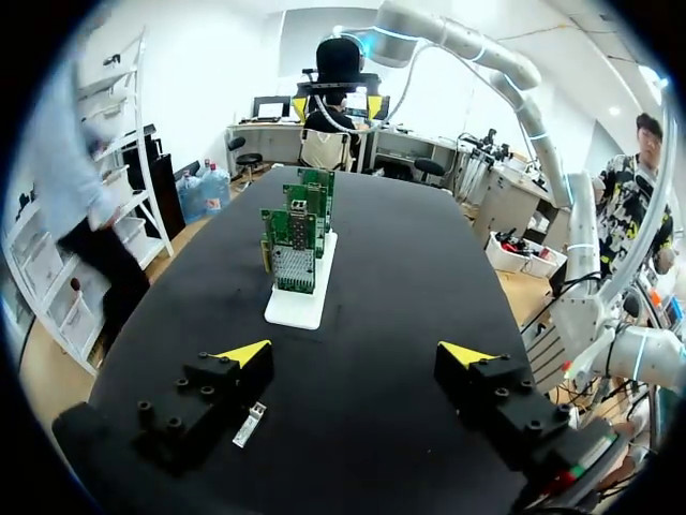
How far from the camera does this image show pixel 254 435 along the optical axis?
0.568 feet

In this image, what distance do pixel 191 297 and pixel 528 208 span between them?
231.5 centimetres

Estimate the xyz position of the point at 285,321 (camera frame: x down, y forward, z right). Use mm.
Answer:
(82, 296, -94)

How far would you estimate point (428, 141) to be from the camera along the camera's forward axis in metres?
2.223

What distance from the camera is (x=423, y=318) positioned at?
33.0 cm

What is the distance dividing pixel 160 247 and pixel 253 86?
2584 millimetres

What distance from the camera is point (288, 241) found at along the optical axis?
0.835 feet

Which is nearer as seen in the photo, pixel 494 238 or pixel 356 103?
pixel 494 238

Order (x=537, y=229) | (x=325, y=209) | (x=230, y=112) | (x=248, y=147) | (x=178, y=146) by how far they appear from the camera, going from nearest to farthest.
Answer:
(x=325, y=209)
(x=178, y=146)
(x=537, y=229)
(x=230, y=112)
(x=248, y=147)

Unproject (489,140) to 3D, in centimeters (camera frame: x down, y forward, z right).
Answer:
(-127.2, 178.2, 141.2)

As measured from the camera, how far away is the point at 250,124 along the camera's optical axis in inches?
84.47

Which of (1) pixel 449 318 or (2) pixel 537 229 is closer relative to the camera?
(1) pixel 449 318

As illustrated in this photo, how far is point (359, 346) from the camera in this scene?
0.284 meters

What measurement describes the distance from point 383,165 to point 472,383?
9.457 ft

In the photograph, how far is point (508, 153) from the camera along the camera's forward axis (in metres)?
1.663

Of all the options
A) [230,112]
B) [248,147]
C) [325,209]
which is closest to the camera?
[325,209]

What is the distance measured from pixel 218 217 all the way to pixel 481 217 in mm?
2225

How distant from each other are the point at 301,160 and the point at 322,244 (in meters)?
1.968

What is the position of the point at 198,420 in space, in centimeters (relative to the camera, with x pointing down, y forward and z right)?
(4.5, 4.1, -4.4)

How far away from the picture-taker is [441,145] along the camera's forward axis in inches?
87.39

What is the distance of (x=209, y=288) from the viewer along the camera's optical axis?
1.044 ft

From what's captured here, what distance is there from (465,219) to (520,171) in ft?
7.201

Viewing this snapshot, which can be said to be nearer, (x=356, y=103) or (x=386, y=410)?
(x=386, y=410)
